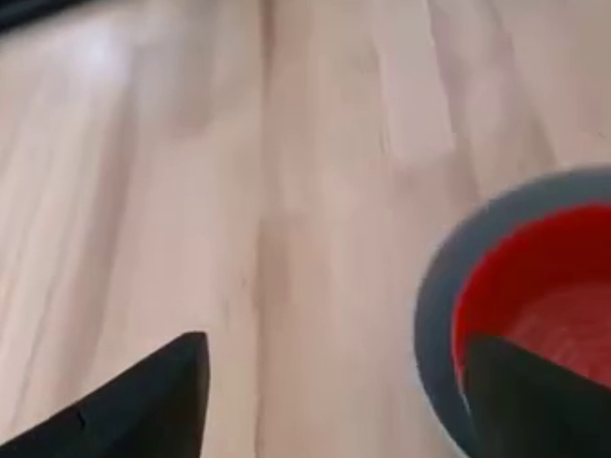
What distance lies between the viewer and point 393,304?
324 millimetres

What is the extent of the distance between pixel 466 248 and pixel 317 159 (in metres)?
0.174

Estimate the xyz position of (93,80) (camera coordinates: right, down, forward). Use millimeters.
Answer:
(-199, -139, 555)

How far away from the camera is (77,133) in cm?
51.2

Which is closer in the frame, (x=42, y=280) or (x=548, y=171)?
(x=548, y=171)

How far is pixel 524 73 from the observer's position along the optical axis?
40.0 cm

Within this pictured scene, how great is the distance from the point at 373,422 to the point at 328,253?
0.356 feet

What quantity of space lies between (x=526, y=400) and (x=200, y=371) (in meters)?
0.051

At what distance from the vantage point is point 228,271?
1.218 ft

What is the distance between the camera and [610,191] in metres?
0.256

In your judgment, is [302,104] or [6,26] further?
[6,26]

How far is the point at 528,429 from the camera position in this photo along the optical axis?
0.083 meters

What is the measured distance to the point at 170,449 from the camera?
3.19 inches

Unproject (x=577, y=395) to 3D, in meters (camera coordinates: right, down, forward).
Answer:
(0.036, 0.022, 0.078)

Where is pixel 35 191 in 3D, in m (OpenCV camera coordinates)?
(-0.224, -0.031, 0.482)

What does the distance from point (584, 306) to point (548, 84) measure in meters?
0.193

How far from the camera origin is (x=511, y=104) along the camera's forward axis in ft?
1.268

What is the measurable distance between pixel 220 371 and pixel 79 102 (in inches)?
13.01

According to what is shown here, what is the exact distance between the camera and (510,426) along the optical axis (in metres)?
0.088

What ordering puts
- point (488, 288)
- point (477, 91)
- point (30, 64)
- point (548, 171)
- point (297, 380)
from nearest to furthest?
point (488, 288)
point (297, 380)
point (548, 171)
point (477, 91)
point (30, 64)

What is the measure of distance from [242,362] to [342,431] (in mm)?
72

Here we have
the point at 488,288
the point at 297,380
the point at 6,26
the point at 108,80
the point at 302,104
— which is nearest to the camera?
the point at 488,288

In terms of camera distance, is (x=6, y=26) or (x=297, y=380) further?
(x=6, y=26)
